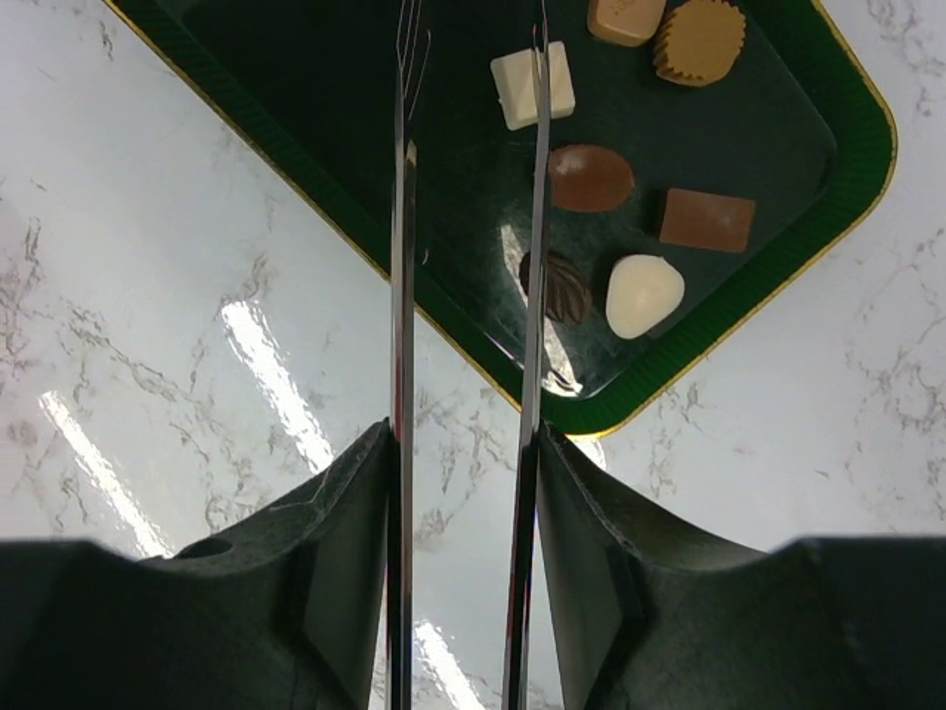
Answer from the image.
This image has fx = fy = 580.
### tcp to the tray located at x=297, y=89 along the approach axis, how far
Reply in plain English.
5.6 inches more.

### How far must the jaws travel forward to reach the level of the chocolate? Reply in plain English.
It's 4.4 inches.

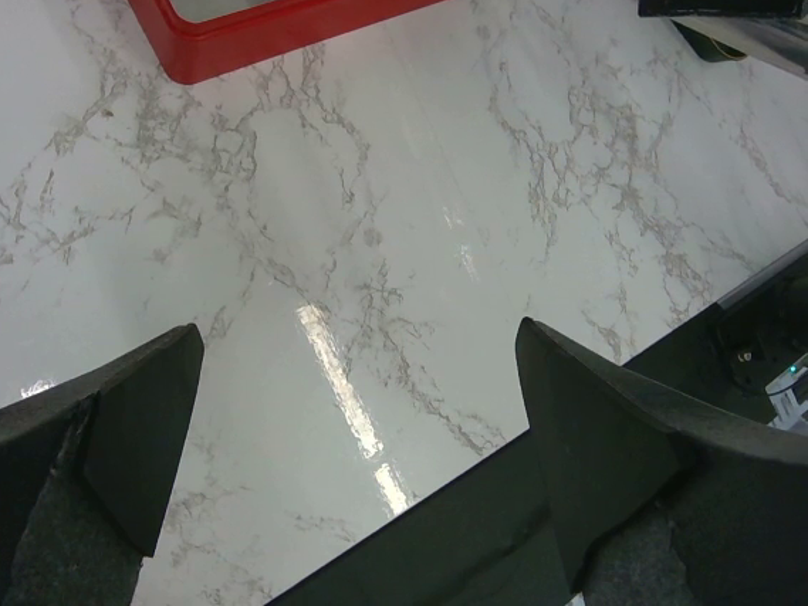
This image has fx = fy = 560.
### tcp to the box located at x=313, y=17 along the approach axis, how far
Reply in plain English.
9.9 inches more.

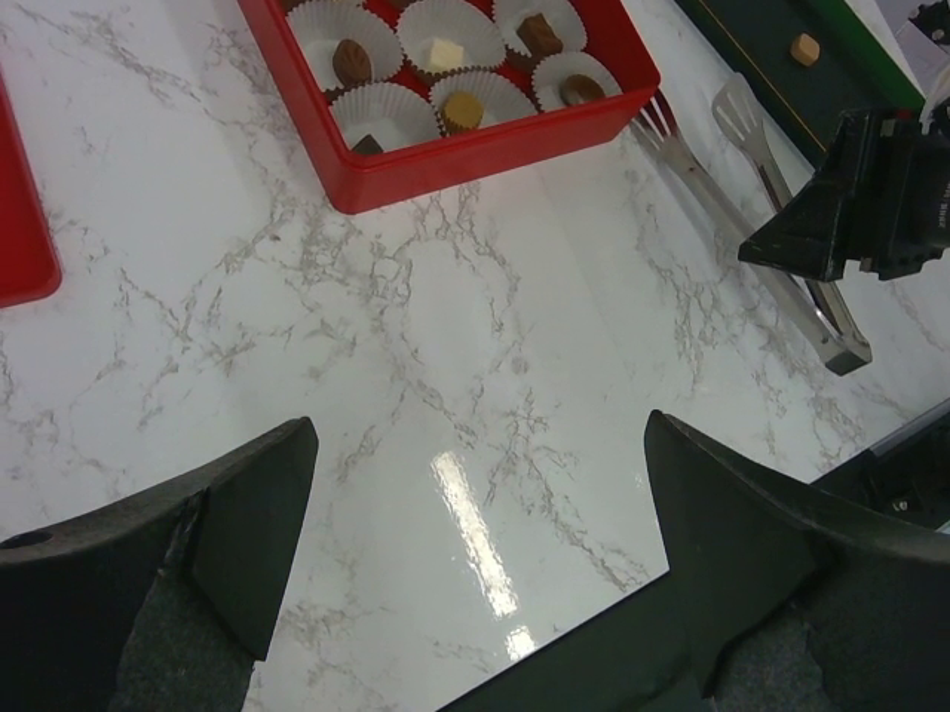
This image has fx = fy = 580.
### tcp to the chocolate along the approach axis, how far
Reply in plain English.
12.2 inches more.

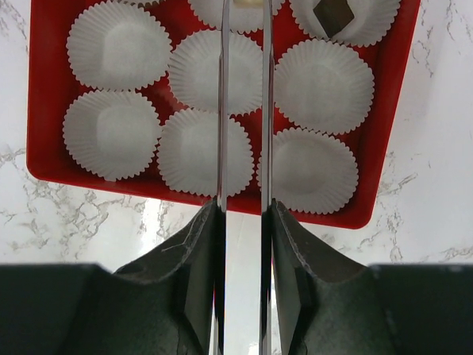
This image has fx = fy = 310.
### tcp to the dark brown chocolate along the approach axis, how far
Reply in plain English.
6.0 inches more.

